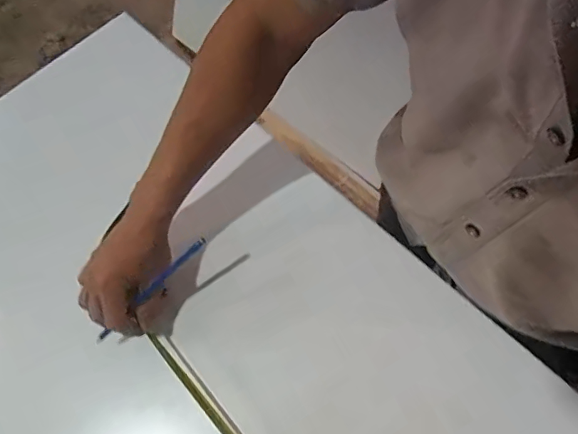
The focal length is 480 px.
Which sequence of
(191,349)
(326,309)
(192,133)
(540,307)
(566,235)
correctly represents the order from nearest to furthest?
1. (566,235)
2. (540,307)
3. (192,133)
4. (191,349)
5. (326,309)

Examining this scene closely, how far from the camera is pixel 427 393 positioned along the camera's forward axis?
2.009 feet

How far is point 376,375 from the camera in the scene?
62.8 cm

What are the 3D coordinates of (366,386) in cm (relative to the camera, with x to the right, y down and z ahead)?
(10.0, 21.8, 62.4)

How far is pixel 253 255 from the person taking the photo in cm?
61.1

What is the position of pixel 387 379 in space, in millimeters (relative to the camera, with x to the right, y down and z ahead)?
(128, 211, 625)

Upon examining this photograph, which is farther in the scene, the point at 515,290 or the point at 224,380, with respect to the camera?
the point at 224,380

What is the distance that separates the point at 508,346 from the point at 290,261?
0.983 ft

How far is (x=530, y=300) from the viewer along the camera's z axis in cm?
39.0

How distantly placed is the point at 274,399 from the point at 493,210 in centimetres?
37.8

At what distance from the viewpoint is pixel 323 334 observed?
637 mm

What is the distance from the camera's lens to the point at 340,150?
2.049 ft

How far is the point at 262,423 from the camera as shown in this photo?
0.581 m

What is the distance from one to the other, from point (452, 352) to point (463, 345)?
1.7 cm

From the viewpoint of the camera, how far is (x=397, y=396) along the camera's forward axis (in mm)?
615

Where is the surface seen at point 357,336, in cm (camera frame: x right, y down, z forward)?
(9.1, 15.9, 64.3)

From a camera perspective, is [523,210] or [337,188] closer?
[523,210]

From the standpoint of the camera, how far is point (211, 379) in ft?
1.879

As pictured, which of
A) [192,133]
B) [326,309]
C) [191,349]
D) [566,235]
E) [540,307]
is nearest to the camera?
[566,235]

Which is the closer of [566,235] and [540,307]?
[566,235]

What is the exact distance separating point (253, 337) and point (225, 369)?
49 millimetres

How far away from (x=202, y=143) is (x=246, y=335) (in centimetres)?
24.9

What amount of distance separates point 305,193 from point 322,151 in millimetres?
61
